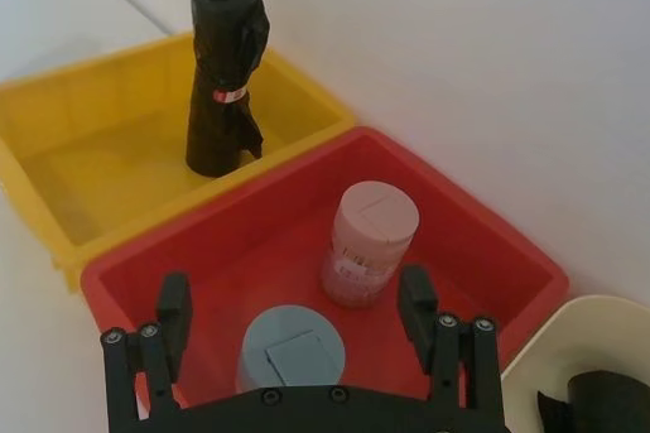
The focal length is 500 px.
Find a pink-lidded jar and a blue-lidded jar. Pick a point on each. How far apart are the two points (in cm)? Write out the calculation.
Pink-lidded jar: at (370, 241), depth ≈ 29.0 cm
Blue-lidded jar: at (290, 347), depth ≈ 23.0 cm
Difference across the image ≈ 6.4 cm
Depth difference = 29.0 - 23.0 = 6.0 cm
Total distance = √(difference across the image² + depth difference²) = √(6.4² + 6.0²) = 8.8 cm
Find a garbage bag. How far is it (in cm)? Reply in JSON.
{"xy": [610, 424], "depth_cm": 27.0}
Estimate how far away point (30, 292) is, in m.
0.323
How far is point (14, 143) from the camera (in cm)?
38.6
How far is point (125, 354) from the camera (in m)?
0.146
